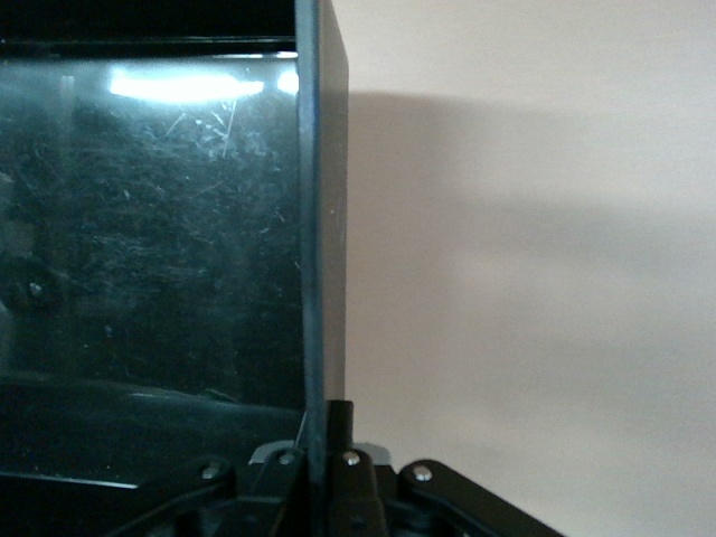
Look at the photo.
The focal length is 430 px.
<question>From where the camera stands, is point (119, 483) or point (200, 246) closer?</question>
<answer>Point (200, 246)</answer>
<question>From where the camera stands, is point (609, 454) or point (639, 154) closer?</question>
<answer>Point (639, 154)</answer>
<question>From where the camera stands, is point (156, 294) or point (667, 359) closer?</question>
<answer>Point (156, 294)</answer>
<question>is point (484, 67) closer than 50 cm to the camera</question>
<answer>Yes</answer>
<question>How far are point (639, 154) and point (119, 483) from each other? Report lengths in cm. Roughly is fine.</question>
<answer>Approximately 34 cm</answer>
